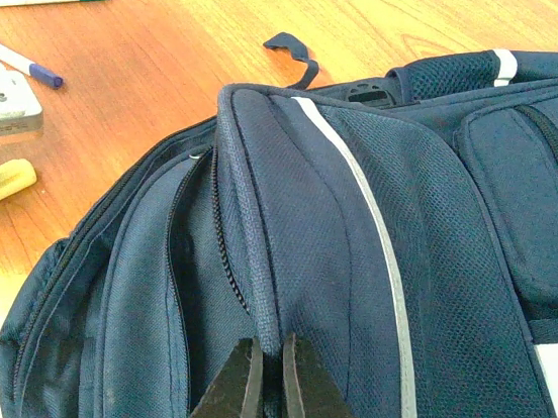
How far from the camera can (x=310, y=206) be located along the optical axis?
13.1 cm

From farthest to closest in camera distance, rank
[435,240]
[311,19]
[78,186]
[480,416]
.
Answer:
[311,19], [78,186], [435,240], [480,416]

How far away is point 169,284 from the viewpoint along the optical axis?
0.603 ft

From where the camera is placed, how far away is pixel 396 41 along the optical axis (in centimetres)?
37.9

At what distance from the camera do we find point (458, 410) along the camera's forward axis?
154mm

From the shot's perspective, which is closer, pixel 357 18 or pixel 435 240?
pixel 435 240

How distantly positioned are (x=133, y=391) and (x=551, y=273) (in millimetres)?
202

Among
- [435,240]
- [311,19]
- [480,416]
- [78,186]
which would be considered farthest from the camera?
[311,19]

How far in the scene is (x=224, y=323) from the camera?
0.172 m

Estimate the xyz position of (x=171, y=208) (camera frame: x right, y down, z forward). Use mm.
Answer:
(-53, 0, 195)

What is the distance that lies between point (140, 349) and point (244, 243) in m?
0.101

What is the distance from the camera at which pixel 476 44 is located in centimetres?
37.7

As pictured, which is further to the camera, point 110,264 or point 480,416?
point 110,264

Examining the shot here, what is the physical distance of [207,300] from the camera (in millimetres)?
178

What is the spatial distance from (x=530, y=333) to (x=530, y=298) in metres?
0.023

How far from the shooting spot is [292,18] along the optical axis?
1.285 ft

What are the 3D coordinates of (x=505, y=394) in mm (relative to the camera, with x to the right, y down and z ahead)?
(92, 75, 159)

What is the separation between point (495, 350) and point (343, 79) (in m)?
0.264

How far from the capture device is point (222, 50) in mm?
375

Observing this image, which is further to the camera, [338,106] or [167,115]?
[167,115]

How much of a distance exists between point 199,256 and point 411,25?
1.075ft

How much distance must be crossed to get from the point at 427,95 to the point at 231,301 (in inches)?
7.68

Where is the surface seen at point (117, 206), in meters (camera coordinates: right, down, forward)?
(-0.092, -0.001, 0.223)
